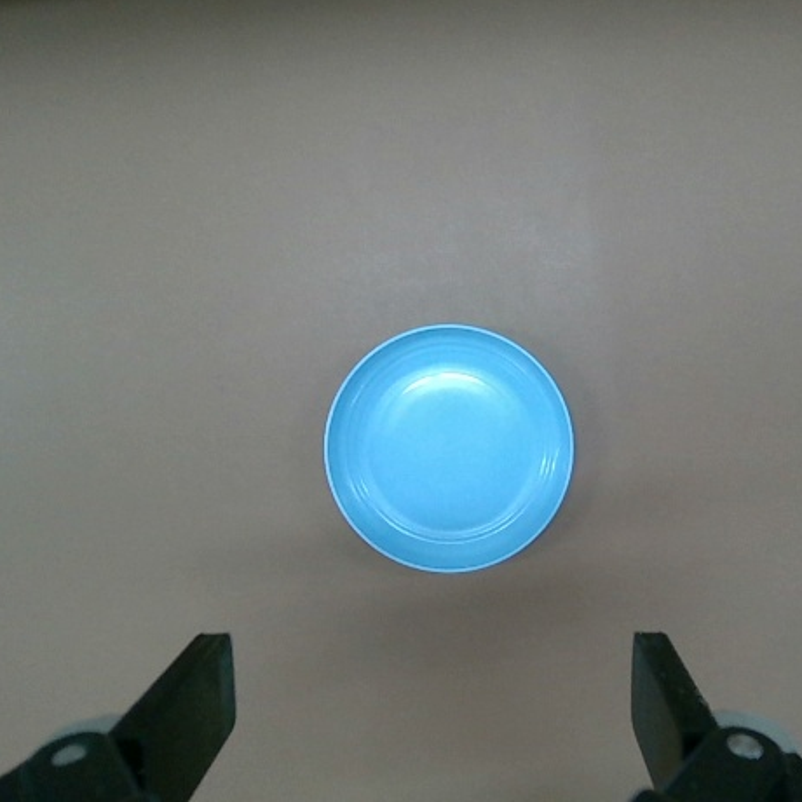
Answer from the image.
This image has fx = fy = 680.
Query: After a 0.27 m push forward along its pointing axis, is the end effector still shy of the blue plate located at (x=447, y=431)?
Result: Yes
